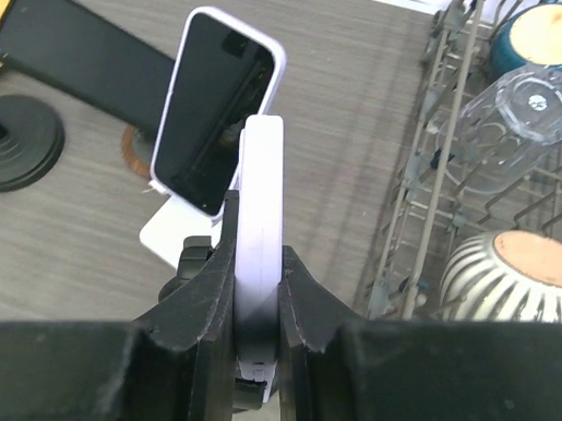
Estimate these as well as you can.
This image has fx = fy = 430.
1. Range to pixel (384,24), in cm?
51.5
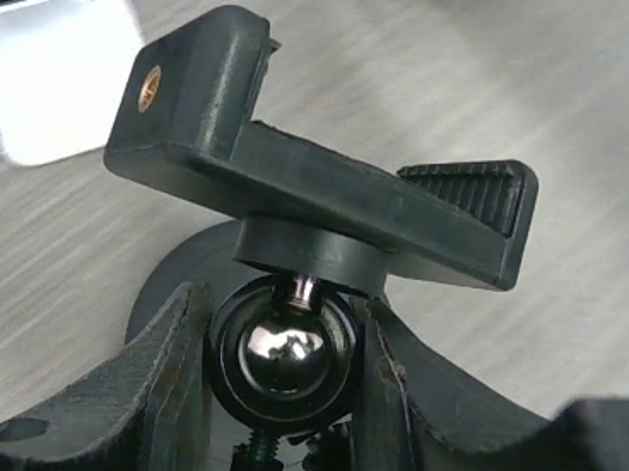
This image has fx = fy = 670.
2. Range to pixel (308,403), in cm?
11.4
